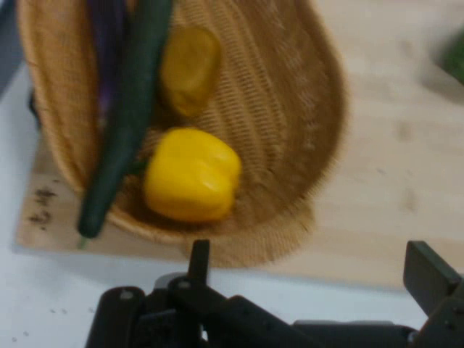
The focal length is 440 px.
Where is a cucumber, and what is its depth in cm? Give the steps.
Pixel: (131, 112)
Edges: (110, 114), (149, 124)
Apparent size = √((149 − 110)² + (124 − 114)²) = 40 px
Physical size ≈ 3.4 cm
Distance from the camera = focal length × physical size / apparent size = 440 × 3.4 / 40 = 37.4 cm
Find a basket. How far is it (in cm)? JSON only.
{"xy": [276, 108], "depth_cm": 44.5}
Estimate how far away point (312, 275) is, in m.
0.396
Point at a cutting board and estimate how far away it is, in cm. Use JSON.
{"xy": [394, 191], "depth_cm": 42.3}
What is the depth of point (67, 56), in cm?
44.8
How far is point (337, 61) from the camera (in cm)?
38.6
